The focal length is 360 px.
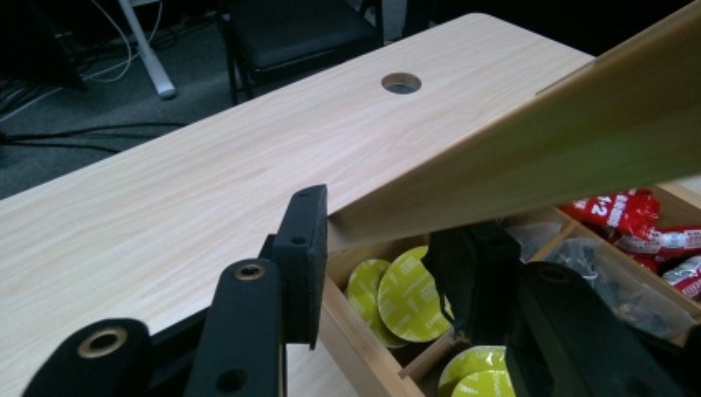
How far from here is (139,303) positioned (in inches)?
10.23

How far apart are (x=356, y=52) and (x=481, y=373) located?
38.76 inches

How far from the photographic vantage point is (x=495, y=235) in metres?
0.08

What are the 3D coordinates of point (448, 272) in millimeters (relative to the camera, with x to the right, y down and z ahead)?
(25, 18, 90)

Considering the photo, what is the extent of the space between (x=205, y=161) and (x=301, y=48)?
697 mm

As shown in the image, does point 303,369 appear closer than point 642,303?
No

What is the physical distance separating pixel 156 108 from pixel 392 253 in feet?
5.11

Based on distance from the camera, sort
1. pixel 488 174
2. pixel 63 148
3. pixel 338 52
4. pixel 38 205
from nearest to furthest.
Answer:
pixel 488 174 → pixel 38 205 → pixel 338 52 → pixel 63 148

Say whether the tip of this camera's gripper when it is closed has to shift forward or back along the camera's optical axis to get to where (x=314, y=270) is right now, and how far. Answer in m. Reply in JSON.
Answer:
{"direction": "back", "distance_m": 0.037}

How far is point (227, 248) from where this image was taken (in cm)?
29.0

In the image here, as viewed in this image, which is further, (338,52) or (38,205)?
(338,52)

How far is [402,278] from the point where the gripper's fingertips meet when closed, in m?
0.10

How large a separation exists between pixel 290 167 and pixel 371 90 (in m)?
0.16

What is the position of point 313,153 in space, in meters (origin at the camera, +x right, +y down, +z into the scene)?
(-0.038, -0.046, 0.364)

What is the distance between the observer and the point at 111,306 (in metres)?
0.26

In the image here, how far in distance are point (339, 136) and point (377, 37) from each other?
75.3cm

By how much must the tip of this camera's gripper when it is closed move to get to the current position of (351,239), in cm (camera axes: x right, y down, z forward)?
(-0.9, 0.5, 0.0)

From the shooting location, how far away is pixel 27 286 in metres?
0.27

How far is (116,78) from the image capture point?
1638mm

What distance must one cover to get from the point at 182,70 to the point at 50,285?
5.421 feet

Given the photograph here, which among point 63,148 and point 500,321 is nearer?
point 500,321

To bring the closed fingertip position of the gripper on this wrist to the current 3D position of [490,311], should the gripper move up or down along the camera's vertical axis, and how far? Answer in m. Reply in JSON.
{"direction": "down", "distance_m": 0.017}

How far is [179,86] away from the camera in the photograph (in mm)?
1585

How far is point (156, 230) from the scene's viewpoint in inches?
11.90

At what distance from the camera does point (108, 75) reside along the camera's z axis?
166.1 cm

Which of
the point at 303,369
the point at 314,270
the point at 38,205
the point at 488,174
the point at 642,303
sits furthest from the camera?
the point at 38,205

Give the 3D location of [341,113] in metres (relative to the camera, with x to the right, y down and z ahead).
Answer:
(-0.010, -0.097, 0.407)
